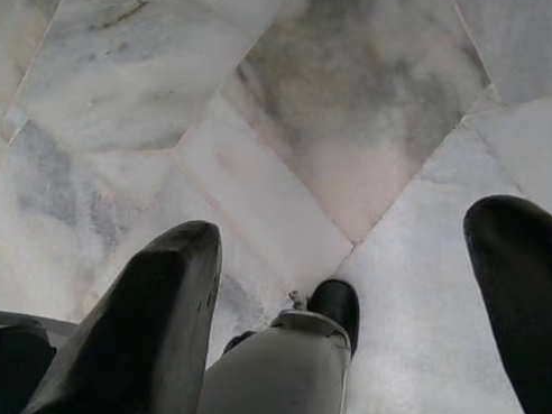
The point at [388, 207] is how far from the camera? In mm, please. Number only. 638
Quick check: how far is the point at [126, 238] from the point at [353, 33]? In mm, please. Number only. 465
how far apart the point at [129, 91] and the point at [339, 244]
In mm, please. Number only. 413
